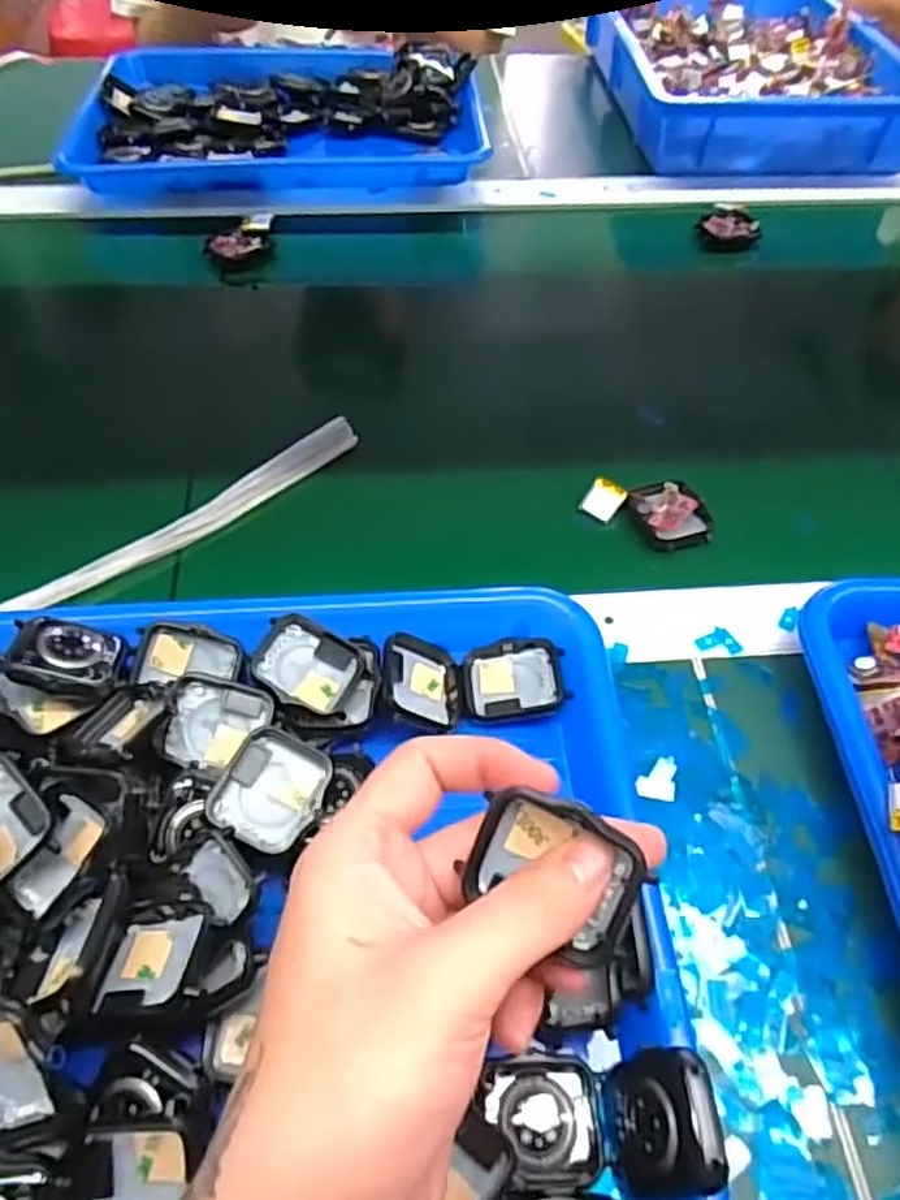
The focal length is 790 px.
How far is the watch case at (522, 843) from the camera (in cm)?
21.3
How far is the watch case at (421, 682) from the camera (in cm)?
34.7
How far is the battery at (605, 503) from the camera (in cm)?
44.0
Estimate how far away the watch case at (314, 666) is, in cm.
34.0
